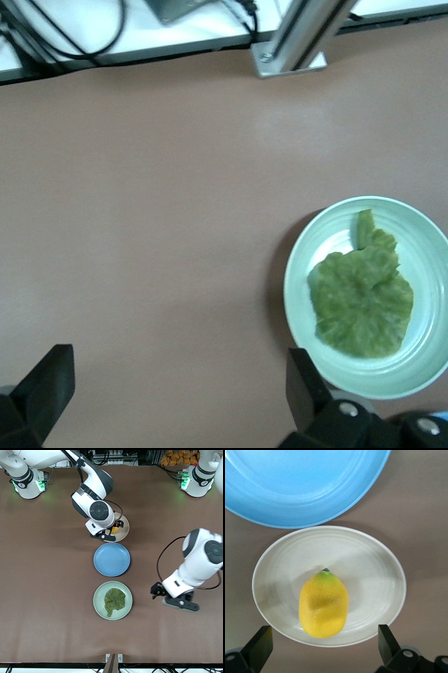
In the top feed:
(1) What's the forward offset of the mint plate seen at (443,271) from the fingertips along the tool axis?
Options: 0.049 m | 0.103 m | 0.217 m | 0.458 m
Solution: 0.217 m
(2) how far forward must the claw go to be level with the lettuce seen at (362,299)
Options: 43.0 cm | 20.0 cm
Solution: 20.0 cm
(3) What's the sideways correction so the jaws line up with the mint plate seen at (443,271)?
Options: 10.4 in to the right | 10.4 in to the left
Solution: 10.4 in to the right
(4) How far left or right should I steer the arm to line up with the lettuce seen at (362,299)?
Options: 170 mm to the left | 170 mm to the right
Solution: 170 mm to the right
